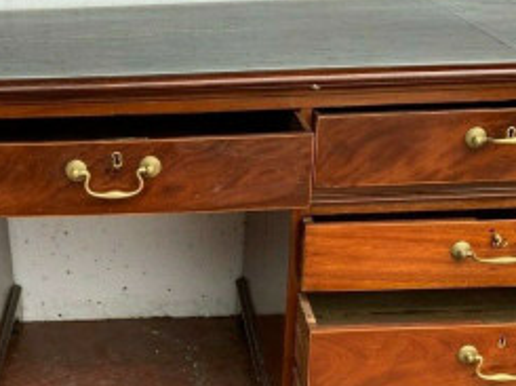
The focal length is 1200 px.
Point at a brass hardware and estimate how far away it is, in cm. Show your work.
Pixel: (114, 195)
Opposite edges: (68, 178), (163, 167)
Apparent size = √((163 - 68)² + (178 - 167)²) = 96 px
Physical size ≈ 13.1 cm
Depth = focal length × physical size / apparent size = 1200 × 13.1 / 96 = 163.8 cm
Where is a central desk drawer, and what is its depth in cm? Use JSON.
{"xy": [112, 167], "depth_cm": 166.1}
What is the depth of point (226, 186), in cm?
167.0
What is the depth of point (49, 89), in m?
1.665
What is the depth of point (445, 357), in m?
1.741
